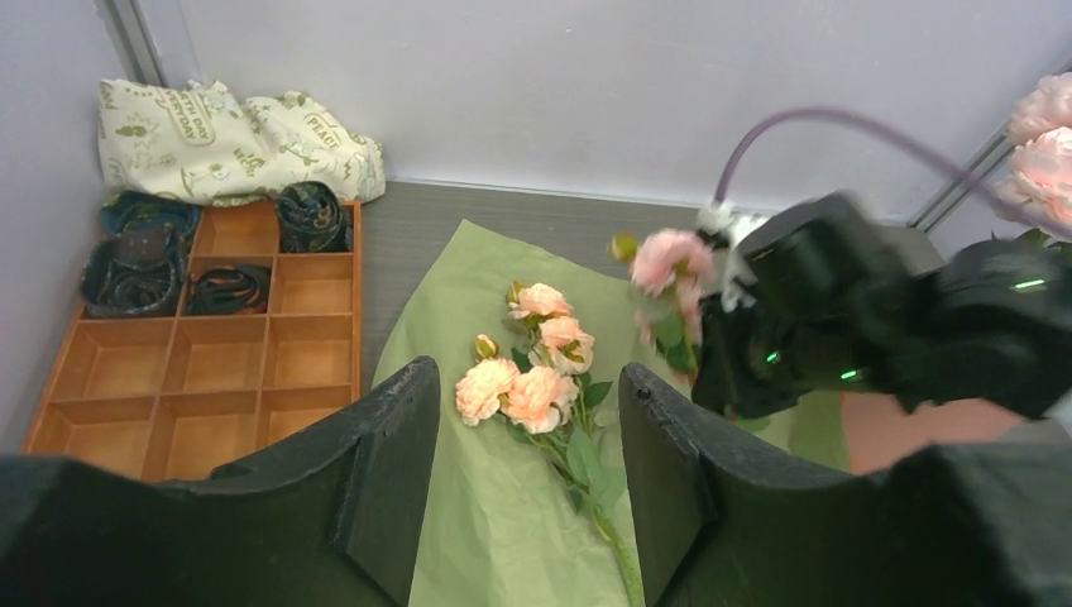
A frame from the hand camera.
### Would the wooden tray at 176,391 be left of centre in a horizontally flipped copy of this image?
no

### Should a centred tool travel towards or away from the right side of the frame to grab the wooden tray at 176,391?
away from

